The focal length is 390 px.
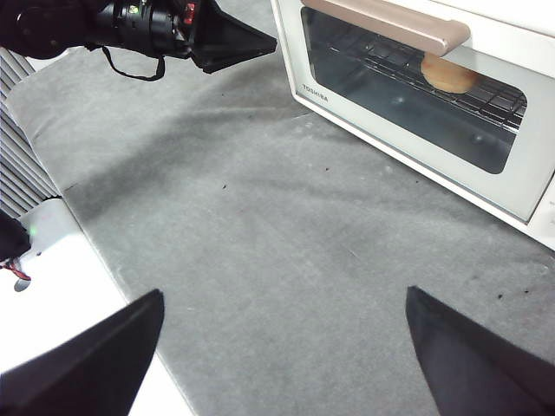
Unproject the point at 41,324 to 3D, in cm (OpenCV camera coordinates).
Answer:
(-25.0, 12.1, 40.4)

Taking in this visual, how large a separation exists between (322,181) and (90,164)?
12.64 inches

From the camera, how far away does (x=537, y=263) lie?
344 mm

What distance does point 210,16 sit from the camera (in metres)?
0.411

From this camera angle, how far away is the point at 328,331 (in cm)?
34.6

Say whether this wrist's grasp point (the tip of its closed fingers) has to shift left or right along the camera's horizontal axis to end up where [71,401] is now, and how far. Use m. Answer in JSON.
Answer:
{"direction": "left", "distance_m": 0.043}

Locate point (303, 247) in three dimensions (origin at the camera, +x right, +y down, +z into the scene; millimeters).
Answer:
(19, 42, 399)

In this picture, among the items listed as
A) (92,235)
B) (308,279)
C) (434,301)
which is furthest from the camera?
(92,235)

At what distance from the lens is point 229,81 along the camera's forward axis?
1.909 ft

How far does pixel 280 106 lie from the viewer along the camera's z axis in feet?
1.736

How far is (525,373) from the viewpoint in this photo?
74 millimetres

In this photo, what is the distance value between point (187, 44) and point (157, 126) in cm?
17.2

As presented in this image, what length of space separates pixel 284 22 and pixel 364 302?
0.969ft

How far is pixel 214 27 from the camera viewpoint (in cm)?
41.8

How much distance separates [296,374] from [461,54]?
27.7 centimetres

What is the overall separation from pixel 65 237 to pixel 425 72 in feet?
1.421

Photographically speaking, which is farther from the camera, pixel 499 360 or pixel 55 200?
pixel 55 200

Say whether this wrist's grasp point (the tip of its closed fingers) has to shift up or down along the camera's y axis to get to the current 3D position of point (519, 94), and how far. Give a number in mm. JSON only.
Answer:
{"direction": "up", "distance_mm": 104}

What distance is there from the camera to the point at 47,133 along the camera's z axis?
59.5cm

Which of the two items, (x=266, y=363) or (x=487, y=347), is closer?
(x=487, y=347)

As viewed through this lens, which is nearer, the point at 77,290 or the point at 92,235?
the point at 77,290

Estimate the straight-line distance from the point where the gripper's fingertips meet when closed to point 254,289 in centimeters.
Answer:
26.6

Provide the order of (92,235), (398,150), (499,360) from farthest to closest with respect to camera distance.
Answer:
1. (92,235)
2. (398,150)
3. (499,360)

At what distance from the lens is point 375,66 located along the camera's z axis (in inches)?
19.51

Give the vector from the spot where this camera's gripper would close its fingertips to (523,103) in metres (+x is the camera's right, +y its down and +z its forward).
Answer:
(0.159, -0.099, 0.139)

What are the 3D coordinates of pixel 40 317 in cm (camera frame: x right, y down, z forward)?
(-25.4, 11.6, 40.9)

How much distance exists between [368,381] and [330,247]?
0.419 feet
